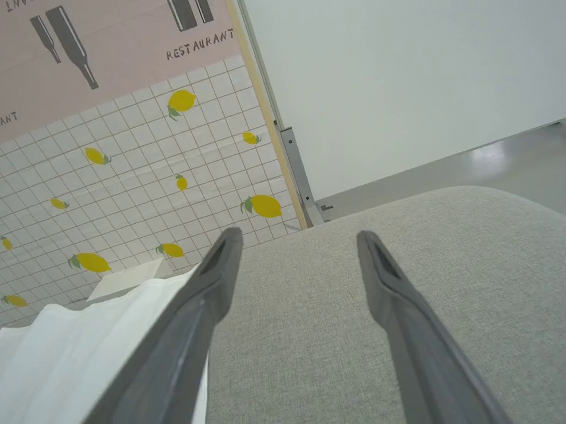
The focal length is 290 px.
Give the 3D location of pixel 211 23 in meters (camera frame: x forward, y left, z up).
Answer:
(0.685, 0.170, 0.449)

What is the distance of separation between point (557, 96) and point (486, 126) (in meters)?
0.27

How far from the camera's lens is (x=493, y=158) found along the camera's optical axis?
1.09 metres

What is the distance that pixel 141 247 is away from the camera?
94.1 centimetres

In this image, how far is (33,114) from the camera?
74.1 centimetres

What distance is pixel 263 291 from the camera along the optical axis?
31.1 cm

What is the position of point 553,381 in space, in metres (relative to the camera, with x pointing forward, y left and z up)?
(0.166, -0.165, -0.104)

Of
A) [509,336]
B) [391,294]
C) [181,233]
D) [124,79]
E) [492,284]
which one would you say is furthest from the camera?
[181,233]

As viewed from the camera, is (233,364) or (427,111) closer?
(233,364)

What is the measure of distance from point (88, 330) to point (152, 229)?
1.943ft

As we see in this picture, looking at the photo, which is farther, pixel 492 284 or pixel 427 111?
pixel 427 111

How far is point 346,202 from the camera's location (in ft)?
3.76

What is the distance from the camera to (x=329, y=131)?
39.30 inches

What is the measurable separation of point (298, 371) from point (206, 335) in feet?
0.53

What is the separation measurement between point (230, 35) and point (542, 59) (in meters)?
1.03

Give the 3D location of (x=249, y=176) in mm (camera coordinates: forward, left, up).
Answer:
(856, 99, 104)

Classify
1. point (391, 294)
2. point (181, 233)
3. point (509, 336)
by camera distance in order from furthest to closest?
point (181, 233) > point (509, 336) > point (391, 294)

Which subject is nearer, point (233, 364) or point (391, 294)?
point (391, 294)

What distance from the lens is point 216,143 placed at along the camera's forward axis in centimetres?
81.0

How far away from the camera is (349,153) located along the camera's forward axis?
1.04m

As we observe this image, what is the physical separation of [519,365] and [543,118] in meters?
1.25

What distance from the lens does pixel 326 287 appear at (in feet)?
0.94

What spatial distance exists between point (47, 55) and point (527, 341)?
3.297ft
